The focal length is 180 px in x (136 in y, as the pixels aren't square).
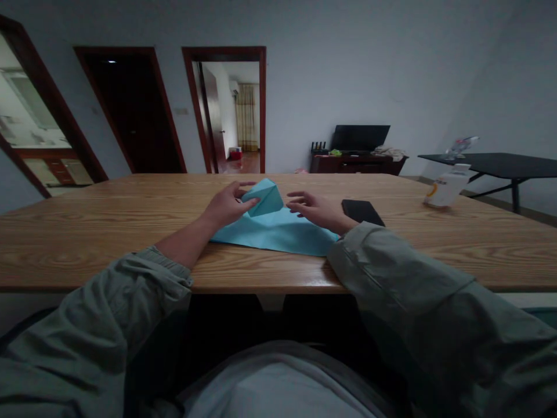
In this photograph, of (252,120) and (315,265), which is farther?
(252,120)

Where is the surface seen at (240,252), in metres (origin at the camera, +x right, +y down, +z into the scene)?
(-0.072, 0.107, 0.334)

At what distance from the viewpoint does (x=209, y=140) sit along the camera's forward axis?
2351 millimetres

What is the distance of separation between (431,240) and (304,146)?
2407 millimetres

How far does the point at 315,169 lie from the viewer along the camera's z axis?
2452mm

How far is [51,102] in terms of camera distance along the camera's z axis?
138.3 centimetres

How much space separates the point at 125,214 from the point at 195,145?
90.74 inches

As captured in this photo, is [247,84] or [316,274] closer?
[316,274]

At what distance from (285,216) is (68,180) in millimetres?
3251

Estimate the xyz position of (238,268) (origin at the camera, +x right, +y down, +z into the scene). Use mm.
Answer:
(-67, 129, 297)

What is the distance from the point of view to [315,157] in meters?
2.395

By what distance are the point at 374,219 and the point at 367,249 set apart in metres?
0.190

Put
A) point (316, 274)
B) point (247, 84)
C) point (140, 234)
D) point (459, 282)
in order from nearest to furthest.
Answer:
point (459, 282), point (316, 274), point (140, 234), point (247, 84)

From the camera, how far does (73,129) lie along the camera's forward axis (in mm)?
1553

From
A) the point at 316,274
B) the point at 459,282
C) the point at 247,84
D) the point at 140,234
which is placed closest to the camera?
the point at 459,282

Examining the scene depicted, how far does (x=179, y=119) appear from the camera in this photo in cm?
210.6

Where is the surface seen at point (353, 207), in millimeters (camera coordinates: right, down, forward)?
(199, -5, 507)

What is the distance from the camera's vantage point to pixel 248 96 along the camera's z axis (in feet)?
14.399

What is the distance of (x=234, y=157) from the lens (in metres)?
3.765

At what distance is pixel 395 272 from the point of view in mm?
253

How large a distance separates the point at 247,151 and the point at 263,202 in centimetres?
542.1

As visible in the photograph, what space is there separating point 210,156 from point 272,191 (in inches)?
98.08
